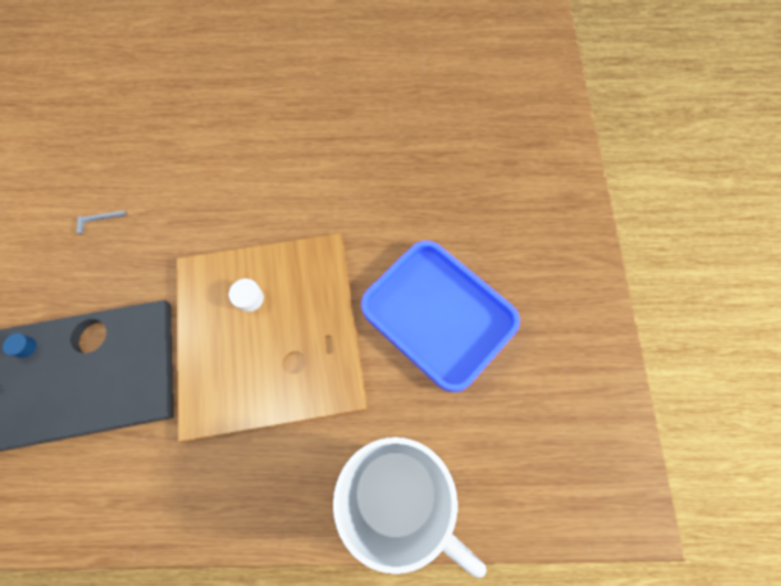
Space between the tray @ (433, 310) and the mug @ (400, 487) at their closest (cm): 6.4
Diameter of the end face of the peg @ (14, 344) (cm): 2.1
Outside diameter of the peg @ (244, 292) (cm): 2.8
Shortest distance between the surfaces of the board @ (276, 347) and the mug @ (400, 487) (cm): 4.0
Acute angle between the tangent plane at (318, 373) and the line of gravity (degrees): 90
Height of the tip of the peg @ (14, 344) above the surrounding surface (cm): 1.4
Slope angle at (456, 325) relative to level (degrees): 0
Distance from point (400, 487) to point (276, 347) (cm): 17.4
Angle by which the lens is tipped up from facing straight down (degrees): 20
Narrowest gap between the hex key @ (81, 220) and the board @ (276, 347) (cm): 8.8
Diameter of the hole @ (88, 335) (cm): 3.5
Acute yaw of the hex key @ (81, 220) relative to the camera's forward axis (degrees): 82
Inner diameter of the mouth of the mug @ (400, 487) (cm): 8.0
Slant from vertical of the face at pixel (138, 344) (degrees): 90
